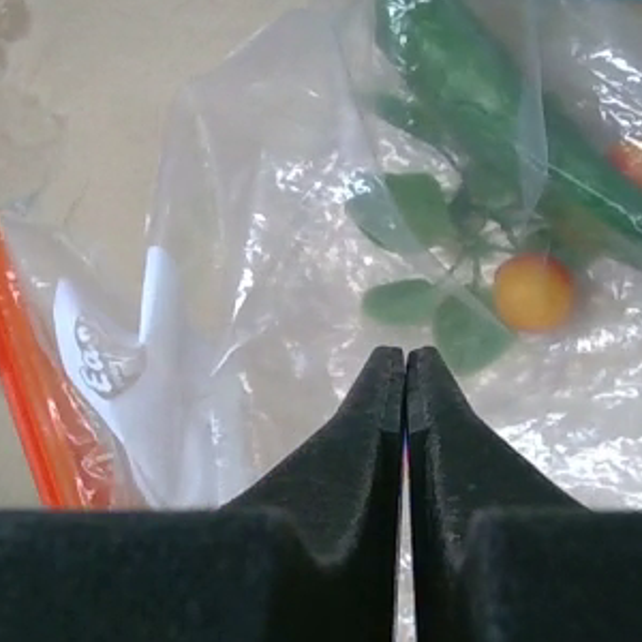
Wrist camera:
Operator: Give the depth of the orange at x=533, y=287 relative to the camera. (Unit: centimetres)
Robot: Approximately 25.1 cm.
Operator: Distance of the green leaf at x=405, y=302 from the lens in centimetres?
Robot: Approximately 27.8 cm.
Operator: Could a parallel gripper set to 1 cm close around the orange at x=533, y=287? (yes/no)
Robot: No.
